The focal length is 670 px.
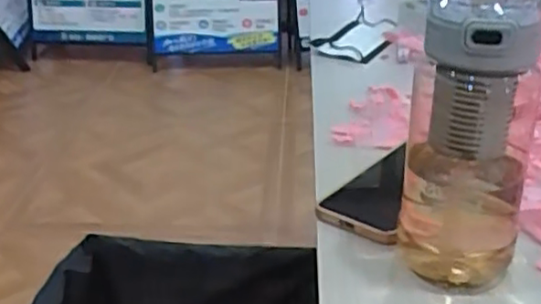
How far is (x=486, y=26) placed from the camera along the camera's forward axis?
37.1cm

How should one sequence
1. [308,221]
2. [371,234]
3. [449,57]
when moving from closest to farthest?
[449,57]
[371,234]
[308,221]

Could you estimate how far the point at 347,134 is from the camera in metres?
0.68

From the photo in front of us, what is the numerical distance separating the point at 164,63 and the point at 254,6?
1.451ft

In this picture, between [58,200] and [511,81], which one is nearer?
[511,81]

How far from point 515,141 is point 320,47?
0.51m

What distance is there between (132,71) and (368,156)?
2171 mm

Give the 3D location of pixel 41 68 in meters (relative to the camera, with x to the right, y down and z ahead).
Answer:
(-0.952, -0.350, 2.772)

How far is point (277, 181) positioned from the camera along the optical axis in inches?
79.31

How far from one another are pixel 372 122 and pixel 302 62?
199.7cm

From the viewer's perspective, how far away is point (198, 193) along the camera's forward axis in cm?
191.2

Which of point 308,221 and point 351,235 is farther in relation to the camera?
point 308,221

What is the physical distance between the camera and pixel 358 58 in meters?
0.91

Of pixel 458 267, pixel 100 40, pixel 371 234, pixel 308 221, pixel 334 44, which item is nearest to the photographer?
pixel 458 267

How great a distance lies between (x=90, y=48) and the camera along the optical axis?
2.79 metres

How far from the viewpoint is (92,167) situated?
206.9 cm

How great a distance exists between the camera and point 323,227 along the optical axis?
0.53 metres

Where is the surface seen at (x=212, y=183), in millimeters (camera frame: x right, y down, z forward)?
(-178, 95, 2047)

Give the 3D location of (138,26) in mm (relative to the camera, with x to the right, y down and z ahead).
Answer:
(-546, -521, 2756)

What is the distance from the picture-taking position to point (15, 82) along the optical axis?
8.716ft

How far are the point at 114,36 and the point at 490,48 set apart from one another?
2584 mm

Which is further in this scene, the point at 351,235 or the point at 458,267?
the point at 351,235

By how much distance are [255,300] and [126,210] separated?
0.83 m
